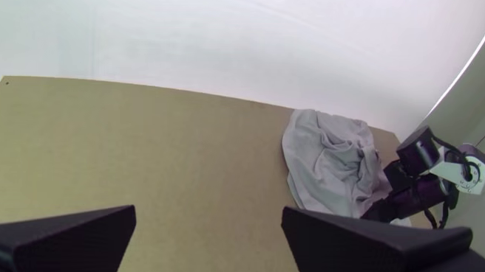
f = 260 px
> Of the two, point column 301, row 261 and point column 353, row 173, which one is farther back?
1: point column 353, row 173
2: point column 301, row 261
1
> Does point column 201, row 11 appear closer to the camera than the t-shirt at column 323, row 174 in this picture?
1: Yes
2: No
1
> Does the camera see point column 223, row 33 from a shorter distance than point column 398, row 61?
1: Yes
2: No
1
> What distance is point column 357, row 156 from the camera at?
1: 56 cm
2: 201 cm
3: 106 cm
1
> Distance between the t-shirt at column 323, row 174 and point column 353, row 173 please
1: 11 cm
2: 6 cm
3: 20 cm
1
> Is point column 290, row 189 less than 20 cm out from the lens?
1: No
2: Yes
1
